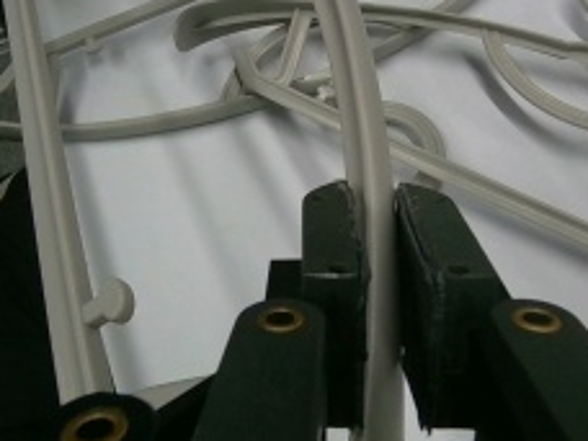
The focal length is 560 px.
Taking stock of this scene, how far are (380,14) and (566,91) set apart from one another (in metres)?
0.106

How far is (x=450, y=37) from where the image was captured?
307 millimetres

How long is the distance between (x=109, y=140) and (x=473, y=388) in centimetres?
27.0

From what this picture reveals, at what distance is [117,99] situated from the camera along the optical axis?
0.321m

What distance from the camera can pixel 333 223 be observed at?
91 mm

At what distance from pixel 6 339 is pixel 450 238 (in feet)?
0.789

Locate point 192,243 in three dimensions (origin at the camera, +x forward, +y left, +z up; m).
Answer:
(0.269, 0.048, -0.011)

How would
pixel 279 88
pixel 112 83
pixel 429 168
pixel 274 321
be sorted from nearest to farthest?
pixel 274 321
pixel 429 168
pixel 279 88
pixel 112 83

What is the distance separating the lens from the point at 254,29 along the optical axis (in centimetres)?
33.4

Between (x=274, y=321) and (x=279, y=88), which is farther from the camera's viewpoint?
(x=279, y=88)

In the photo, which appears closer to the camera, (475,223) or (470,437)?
(470,437)

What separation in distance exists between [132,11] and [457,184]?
0.219 m

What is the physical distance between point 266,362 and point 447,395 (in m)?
0.028

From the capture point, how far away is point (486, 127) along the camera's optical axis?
10.86 inches

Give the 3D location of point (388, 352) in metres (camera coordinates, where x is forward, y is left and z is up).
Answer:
(0.091, -0.015, -0.021)

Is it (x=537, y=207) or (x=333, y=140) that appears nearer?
(x=537, y=207)

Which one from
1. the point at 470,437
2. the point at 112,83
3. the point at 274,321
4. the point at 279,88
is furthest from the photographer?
the point at 112,83

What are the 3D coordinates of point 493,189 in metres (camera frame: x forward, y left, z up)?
(0.249, -0.091, 0.014)

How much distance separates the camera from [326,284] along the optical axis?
77mm

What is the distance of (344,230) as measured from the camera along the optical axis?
0.088 metres

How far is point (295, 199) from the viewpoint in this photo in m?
0.272

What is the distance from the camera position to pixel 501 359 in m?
0.065

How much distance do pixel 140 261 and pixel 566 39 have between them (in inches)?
9.90
